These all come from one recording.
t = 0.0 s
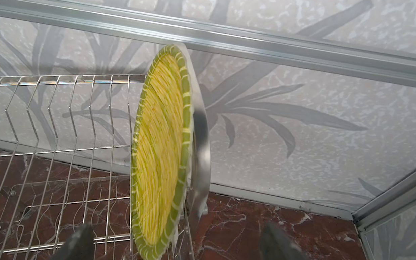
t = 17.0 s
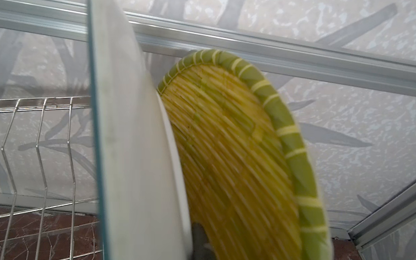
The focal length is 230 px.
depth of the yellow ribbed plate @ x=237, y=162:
11.6 cm.
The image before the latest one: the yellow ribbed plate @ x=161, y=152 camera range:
23.8 cm.
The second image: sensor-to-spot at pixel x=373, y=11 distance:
27.5 cm.
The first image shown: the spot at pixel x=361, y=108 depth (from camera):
42.5 cm.
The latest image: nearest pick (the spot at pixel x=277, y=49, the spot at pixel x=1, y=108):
The spot at pixel x=1, y=108.
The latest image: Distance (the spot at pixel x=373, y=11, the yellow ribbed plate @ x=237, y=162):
27.4 cm.
